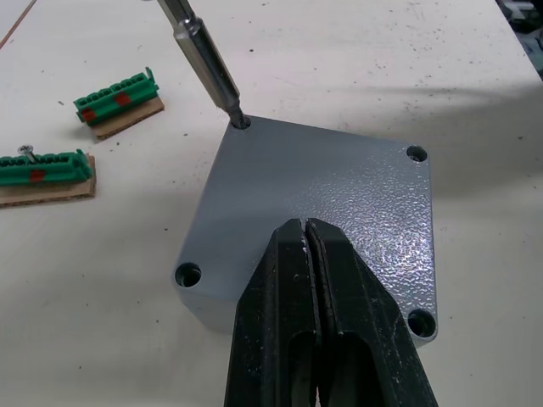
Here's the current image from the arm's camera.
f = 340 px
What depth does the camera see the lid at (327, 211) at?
Along the camera's viewing axis, the lid at (327, 211) is 10.7 cm out.
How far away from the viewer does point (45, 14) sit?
The photo places point (45, 14) at a depth of 26.5 cm.
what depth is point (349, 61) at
The depth of point (349, 61) is 24.0 cm.
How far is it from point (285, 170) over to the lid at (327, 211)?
Between point (285, 170) and the lid at (327, 211), the distance is 2.0 cm.
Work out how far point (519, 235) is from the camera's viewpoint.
The photo places point (519, 235) at a depth of 17.0 cm.
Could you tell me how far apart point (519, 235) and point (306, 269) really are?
Point (519, 235) and point (306, 269) sit about 15.7 cm from each other.
